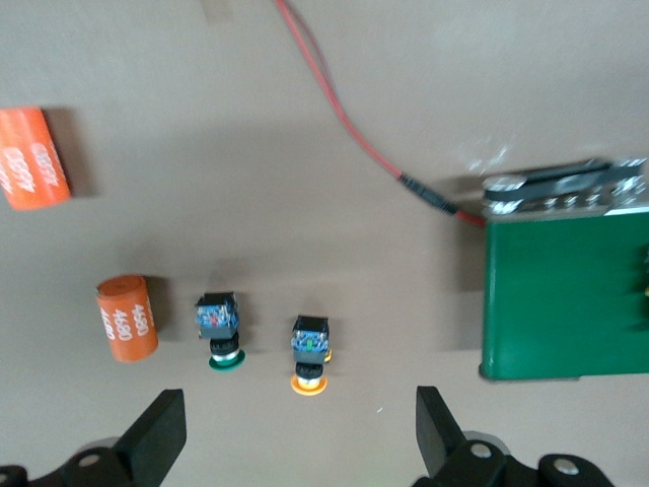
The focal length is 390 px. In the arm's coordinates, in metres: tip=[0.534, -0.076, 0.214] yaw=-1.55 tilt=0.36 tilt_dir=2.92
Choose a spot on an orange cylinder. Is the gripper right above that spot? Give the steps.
Orange cylinder: pixel (123, 296)
Spot straight below the gripper: (336, 214)
Offset right in the image ~ -0.205 m
Offset up in the image ~ -0.072 m
Image right, in the arm's axes = (cos(yaw), sin(yaw)) = (cos(-1.55), sin(-1.55)) = (0.021, -1.000)
Image up, in the arm's axes = (-sin(yaw), cos(yaw)) = (1.000, 0.021)
Move = offset right * image right + offset up * image up = -0.205 * (0.021, -1.000) + (-0.072) * (1.000, 0.021) = (-0.076, 0.203) m
Goal = tip + move = (0.534, -0.076) + (-0.076, 0.203) = (0.458, 0.127) m
Length of the move = sqrt((-0.076)**2 + 0.203**2) = 0.217 m
Lined up (within 0.02 m)? 0.217 >= 0.02, so no
